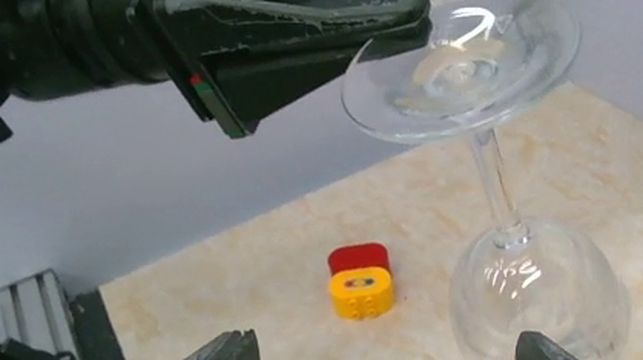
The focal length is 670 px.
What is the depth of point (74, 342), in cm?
69.5
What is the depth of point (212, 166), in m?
0.823
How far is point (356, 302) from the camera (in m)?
0.659
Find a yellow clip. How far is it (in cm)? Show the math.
Pixel: (359, 287)
Endpoints: (332, 299), (392, 287)
Apparent size = √((392 − 332)² + (299 − 287)²) = 61 px
Actual size ≈ 6.1 cm
Distance = focal length × actual size ÷ apparent size = 670 × 6.1 ÷ 61 = 67.0 cm
